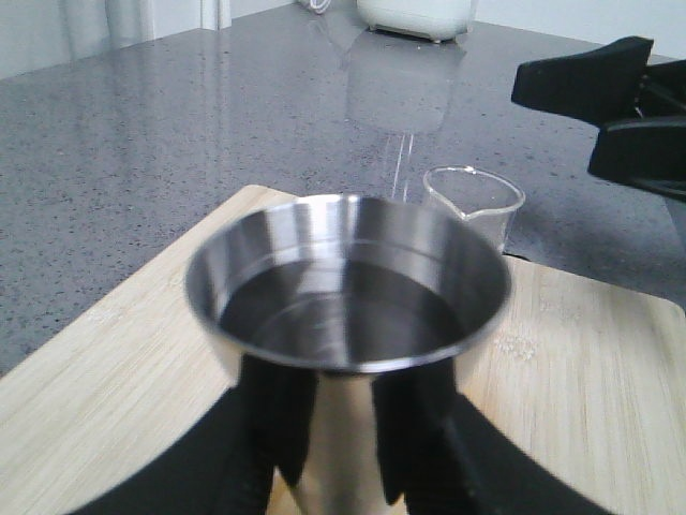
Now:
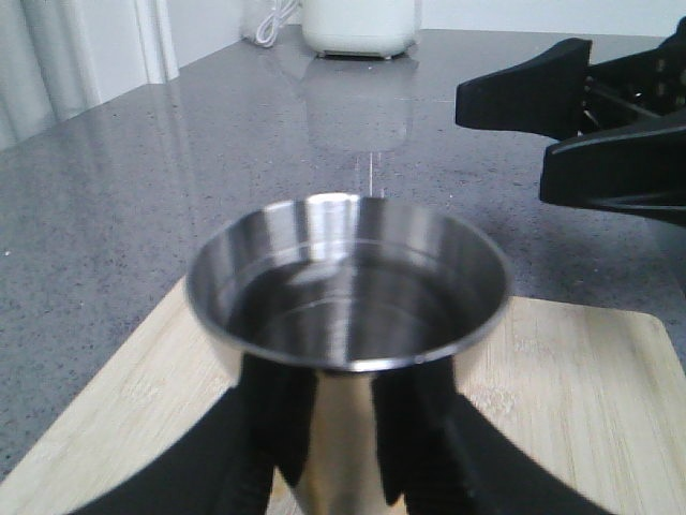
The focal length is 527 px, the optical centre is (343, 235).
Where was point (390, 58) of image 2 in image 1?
[440, 42]
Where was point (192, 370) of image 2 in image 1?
hidden
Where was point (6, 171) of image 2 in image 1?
[62, 83]
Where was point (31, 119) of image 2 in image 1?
[88, 39]
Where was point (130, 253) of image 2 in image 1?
[177, 174]
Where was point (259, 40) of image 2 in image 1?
[312, 5]
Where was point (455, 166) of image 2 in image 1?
[494, 149]
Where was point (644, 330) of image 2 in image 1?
[665, 314]
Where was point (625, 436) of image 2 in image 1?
[637, 396]
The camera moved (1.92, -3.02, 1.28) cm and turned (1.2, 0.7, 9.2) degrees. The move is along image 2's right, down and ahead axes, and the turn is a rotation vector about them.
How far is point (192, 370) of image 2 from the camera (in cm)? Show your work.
In image 1: hidden, so can't triangulate
Depth ≈ 26.1 cm
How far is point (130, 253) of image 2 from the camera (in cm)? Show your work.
In image 1: (177, 174)
Lens distortion: small
Without the rotation = (177, 174) rotated by (-1.2, -0.7, -9.2) degrees = (163, 213)
Disparity in y = 213 - 253 = -40 px
Pixels from centre = 213 - 235 = -22 px
Depth = (focal length × move down - pixels from centre × move ahead) / disparity = (527 × (-3.02) - (-22) × 1.28) / (-40) = (-1591.54 - (-28.16)) / (-40) = -1563.38 / (-40) = 39.1 cm
